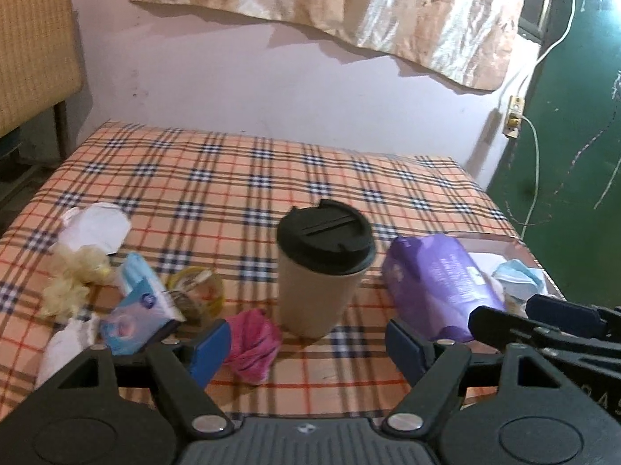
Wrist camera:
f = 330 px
The black lid at 328,237: how wide (m)?
0.076 m

How far does the pink cloth at 257,339 lie from the point of view of this shot (m)?
0.237 m

need distance the pink cloth at 257,339 to the black lid at 328,237
(Unit: m)
0.095 m

Please report the distance between the lens and the black lid at 328,237. (Unit: m)
0.260 m

